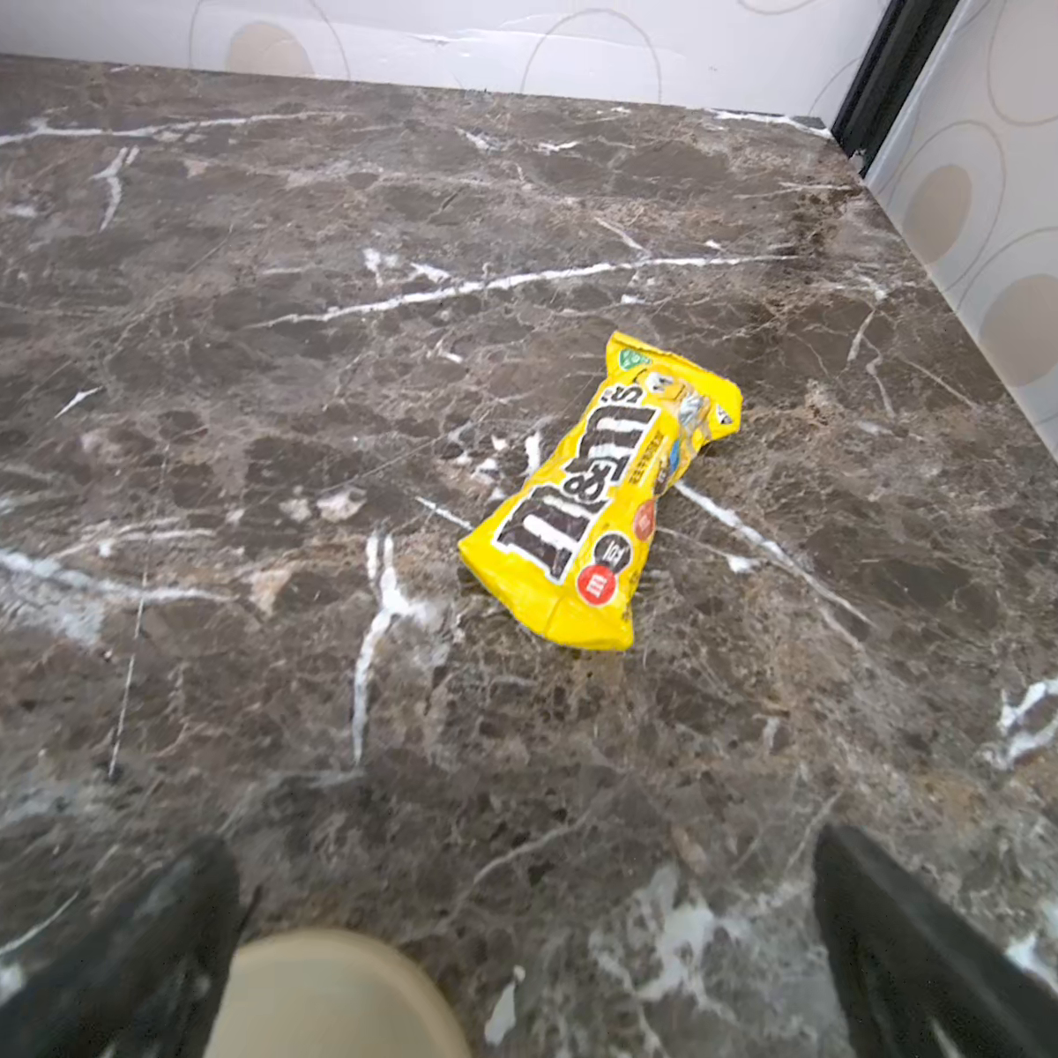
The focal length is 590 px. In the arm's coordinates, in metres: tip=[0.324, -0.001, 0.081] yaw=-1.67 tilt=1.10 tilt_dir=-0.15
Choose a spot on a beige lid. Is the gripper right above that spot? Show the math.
Beige lid: at (326, 994)
Spot straight below the gripper: (504, 910)
Offset right in the image ≈ -0.039 m
Offset up in the image ≈ -0.016 m
Image right, in the arm's axes = (cos(yaw), sin(yaw)) = (cos(-1.67), sin(-1.67)) = (-0.099, -0.995)
Image up, in the arm's axes = (-sin(yaw), cos(yaw)) = (0.995, -0.099)
Move = offset right * image right + offset up * image up = -0.039 * (-0.099, -0.995) + (-0.016) * (0.995, -0.099) = (-0.012, 0.040) m
New position = tip + move = (0.324, -0.001) + (-0.012, 0.040) = (0.312, 0.039) m
Distance to move = sqrt((-0.012)^2 + 0.040^2) = 0.042 m
Lined up (within 0.02 m)? 0.042 >= 0.02, so no
